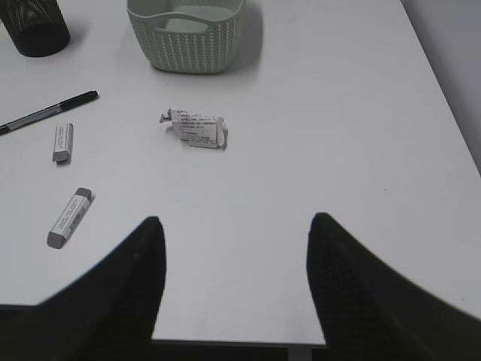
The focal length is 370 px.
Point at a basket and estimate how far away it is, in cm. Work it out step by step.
Position in the image: (189, 38)
Edges: (136, 37), (240, 37)
Span in the image = 240 − 136 = 104 px
True span ≈ 13.6 cm
Distance = focal length × true span ÷ span in the image = 370 × 13.6 ÷ 104 = 48.4 cm
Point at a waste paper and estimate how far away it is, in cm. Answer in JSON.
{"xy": [197, 128], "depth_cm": 42.4}
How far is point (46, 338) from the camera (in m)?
0.061
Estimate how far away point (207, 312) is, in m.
0.330
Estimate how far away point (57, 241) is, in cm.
36.4
